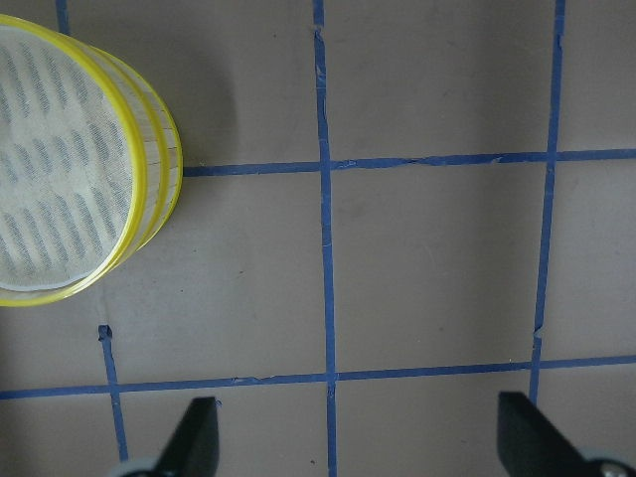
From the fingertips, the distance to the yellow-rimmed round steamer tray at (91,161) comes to 322 millimeters.
